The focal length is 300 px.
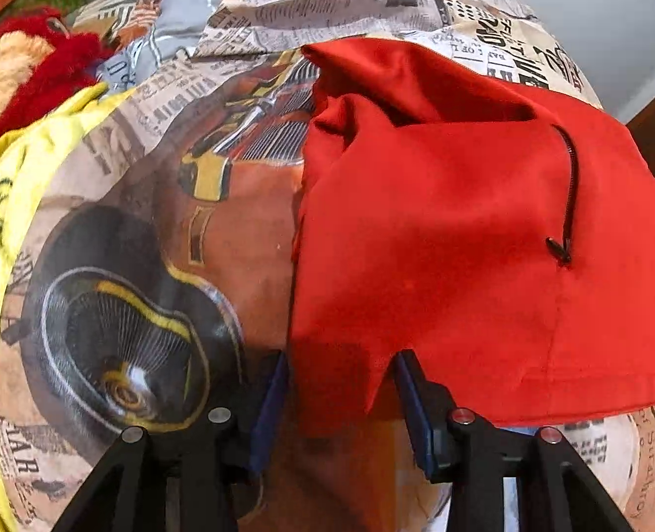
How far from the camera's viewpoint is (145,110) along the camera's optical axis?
0.179 m

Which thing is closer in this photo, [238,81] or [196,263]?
[196,263]

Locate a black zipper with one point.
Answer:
(570, 195)

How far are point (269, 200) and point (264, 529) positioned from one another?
0.164m

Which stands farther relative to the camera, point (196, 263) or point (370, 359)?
point (196, 263)

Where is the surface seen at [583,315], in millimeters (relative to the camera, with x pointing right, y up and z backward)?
(112, -20, -98)

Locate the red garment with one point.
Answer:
(480,259)

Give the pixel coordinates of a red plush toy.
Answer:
[0, 81]

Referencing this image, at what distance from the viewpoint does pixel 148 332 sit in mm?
121

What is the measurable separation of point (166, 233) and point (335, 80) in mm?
137

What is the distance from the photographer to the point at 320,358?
0.362ft

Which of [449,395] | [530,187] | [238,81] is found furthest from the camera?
[238,81]

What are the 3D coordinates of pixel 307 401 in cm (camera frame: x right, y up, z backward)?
(-0.8, -5.1, -10.8)

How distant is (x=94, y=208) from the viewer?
0.375 feet

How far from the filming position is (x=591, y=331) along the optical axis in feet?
0.313

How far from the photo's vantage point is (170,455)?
60 mm

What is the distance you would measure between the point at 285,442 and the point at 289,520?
0.034 m

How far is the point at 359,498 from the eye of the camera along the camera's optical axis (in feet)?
0.309

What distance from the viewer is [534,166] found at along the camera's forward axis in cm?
10.5

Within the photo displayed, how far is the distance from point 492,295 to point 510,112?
0.321 feet
